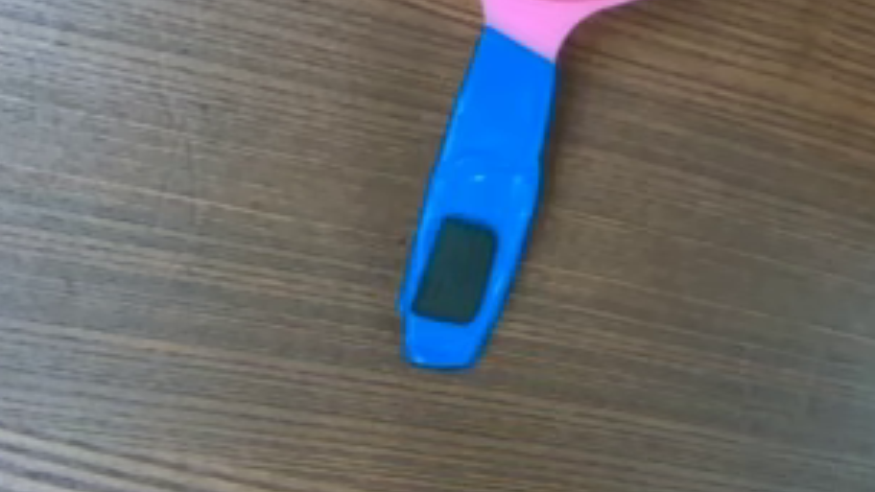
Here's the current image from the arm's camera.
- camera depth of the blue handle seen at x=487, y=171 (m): 0.209
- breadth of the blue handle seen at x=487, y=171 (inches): 1.0
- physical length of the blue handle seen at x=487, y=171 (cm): 7.9
